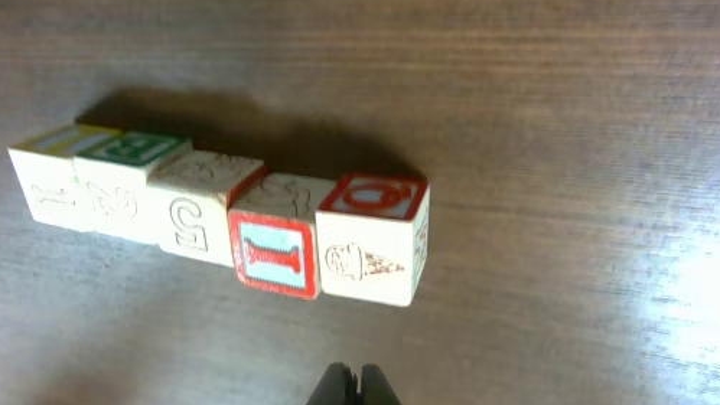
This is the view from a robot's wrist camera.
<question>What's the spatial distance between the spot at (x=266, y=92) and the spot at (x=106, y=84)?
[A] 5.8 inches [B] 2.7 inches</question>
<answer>[B] 2.7 inches</answer>
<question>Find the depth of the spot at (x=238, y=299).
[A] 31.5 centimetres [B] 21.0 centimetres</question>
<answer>[B] 21.0 centimetres</answer>
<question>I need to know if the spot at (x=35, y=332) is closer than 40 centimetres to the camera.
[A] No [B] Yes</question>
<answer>[B] Yes</answer>
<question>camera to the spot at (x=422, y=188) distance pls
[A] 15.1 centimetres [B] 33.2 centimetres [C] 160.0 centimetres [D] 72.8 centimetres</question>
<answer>[A] 15.1 centimetres</answer>
